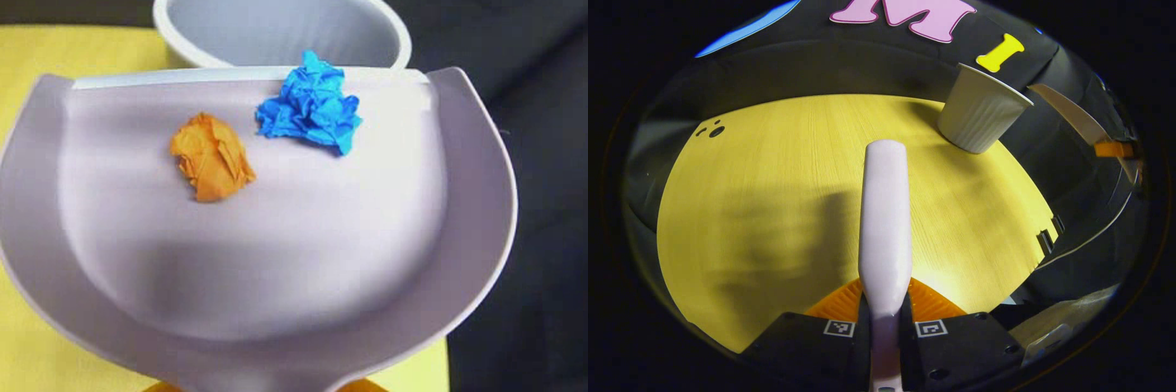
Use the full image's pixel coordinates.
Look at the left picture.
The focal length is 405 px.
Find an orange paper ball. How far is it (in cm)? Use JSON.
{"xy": [212, 156], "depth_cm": 17.7}
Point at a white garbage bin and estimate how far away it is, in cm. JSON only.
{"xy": [278, 14], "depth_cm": 42.4}
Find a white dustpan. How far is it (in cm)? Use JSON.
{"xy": [258, 255], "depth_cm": 16.7}
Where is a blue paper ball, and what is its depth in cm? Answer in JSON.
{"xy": [312, 105], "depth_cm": 17.6}
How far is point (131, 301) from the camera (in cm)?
15.5
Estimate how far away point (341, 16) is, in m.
0.40
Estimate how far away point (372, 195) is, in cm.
17.6
